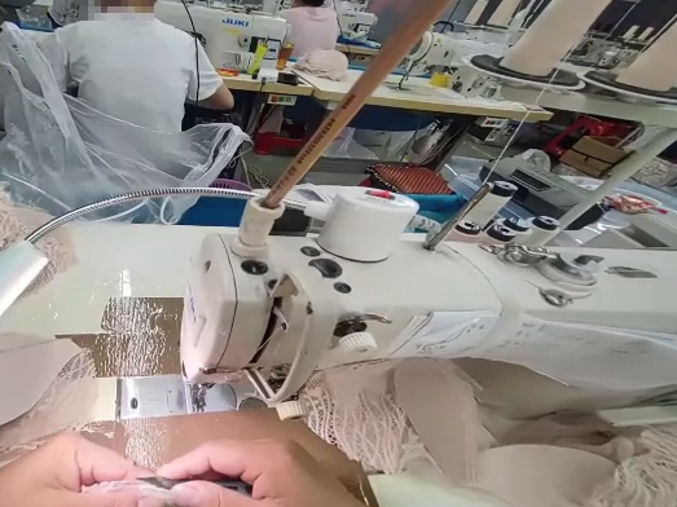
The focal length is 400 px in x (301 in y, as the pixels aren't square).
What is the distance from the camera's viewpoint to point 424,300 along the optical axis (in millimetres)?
218

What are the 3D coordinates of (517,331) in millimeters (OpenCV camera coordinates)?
(92, 57, 252)

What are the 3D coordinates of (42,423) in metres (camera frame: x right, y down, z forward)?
(-0.215, 0.168, 0.240)

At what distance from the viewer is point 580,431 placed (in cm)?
41.9

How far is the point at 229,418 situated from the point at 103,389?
113mm

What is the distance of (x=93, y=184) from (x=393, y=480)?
1.624ft

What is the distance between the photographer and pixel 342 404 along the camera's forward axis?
343 mm

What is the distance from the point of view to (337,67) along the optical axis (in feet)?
5.254

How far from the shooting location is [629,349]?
0.304 meters

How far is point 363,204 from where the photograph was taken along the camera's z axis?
210 millimetres

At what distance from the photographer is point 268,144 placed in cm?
240.6

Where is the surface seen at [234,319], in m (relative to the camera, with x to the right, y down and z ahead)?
(-0.047, 0.040, 0.177)

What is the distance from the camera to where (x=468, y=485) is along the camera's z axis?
1.145 feet

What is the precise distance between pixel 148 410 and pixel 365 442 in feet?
0.586

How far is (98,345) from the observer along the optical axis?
0.320 metres
